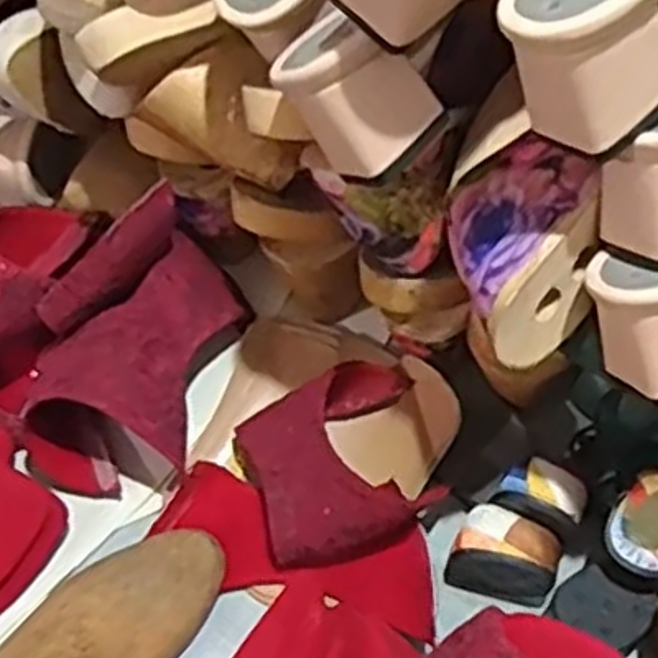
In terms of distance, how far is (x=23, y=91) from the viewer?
649 millimetres

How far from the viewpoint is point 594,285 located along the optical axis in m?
0.462

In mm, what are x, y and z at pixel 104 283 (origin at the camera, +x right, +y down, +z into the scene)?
(-135, -26, 612)

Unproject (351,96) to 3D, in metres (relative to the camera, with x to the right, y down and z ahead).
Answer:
(0.010, -0.100, 0.454)

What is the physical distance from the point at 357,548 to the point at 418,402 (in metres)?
0.107

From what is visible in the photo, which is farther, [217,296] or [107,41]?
[217,296]

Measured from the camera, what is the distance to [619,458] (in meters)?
0.595

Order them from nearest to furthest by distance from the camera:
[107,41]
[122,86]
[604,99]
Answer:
1. [604,99]
2. [107,41]
3. [122,86]

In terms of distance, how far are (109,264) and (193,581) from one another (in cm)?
19.6

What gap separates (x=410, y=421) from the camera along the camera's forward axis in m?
0.636

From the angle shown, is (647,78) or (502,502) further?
(502,502)

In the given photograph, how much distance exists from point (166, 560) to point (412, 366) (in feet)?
0.643

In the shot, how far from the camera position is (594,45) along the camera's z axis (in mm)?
391

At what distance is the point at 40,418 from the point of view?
651 millimetres

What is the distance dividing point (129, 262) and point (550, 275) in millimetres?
274

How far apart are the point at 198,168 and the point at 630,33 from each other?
1.072 feet

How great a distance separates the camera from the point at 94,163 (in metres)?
0.701

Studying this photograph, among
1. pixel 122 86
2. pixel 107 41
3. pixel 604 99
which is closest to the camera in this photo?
pixel 604 99

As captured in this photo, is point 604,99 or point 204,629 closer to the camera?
point 604,99

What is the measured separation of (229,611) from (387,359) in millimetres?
198

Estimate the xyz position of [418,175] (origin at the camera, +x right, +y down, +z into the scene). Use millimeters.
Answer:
(46, -77, 529)

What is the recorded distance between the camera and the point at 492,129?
1.837 ft

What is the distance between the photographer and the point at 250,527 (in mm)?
622
